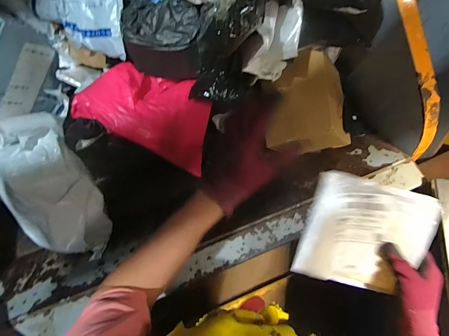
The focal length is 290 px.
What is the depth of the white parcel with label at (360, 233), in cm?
43.7
